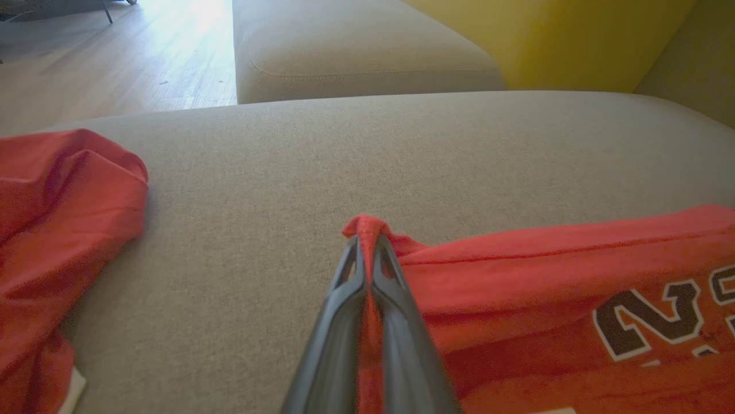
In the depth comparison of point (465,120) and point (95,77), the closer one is point (465,120).
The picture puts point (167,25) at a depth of 1572 mm.
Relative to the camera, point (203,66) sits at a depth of 1222 mm.
